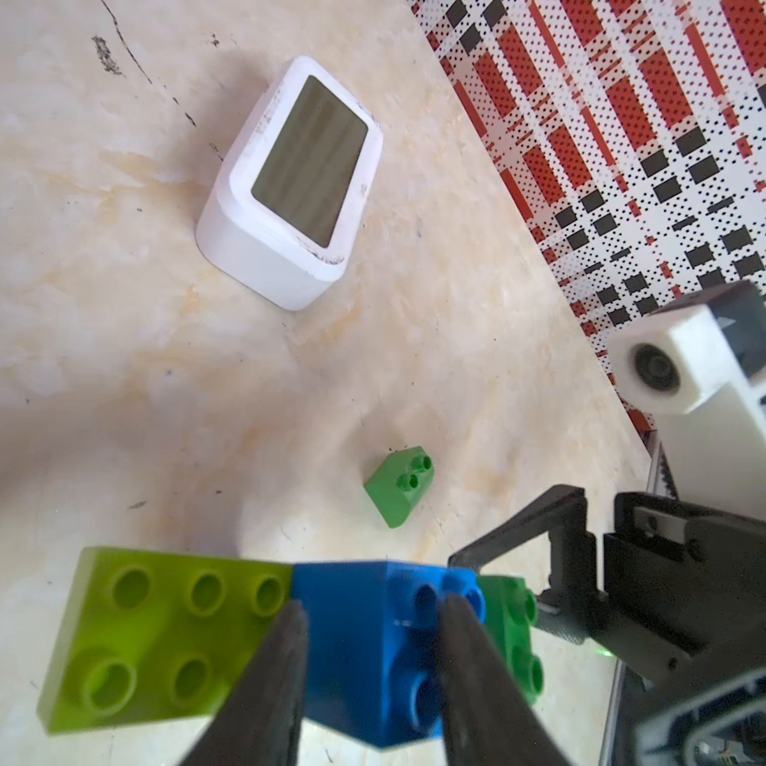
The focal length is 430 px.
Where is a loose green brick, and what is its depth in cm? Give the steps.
Position in the image: (400, 487)
Edges: (378, 510), (426, 452)
Size in pixels = √((426 - 378)² + (510 - 452)²) = 75 px
Actual size ≈ 4.3 cm
Depth = focal length × actual size / size in pixels = 430 × 4.3 / 75 = 24.7 cm
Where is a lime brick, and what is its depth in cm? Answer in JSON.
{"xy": [161, 637], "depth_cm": 9.3}
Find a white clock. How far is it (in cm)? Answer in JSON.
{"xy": [293, 186], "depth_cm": 22.8}
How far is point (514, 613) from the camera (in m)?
0.129
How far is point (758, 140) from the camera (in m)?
0.407
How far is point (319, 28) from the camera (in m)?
0.361
